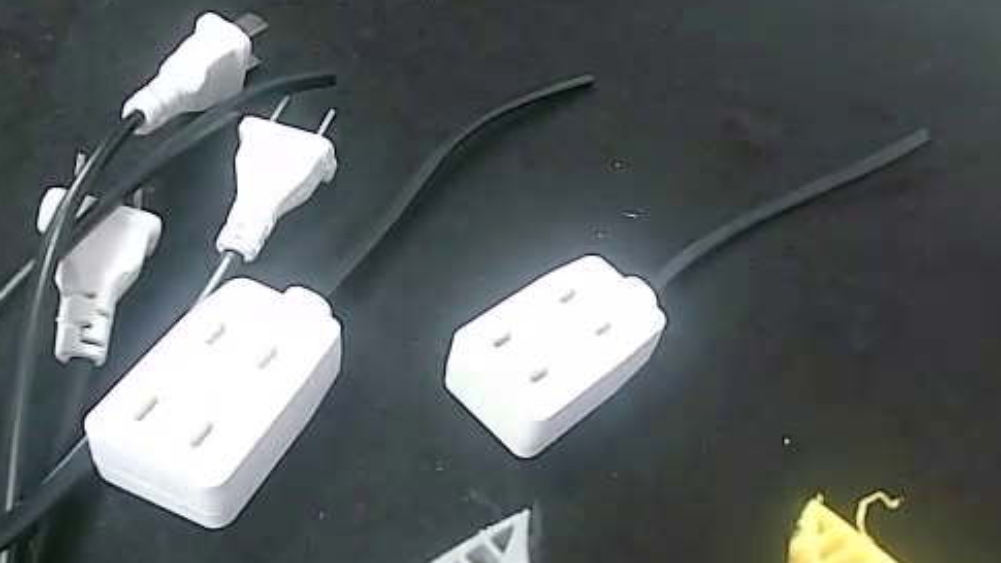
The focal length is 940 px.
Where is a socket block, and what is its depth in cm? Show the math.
Position in the image: (211, 392)
Edges: (140, 496), (297, 287)
Apparent span = sqrt((297 - 140)^2 + (496 - 287)^2) = 261 px
True span: about 5.5 cm
Distance = focal length * true span / apparent span = 940 * 5.5 / 261 = 19.8 cm
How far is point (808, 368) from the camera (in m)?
0.256
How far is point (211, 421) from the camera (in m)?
0.183
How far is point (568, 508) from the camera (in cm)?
21.4
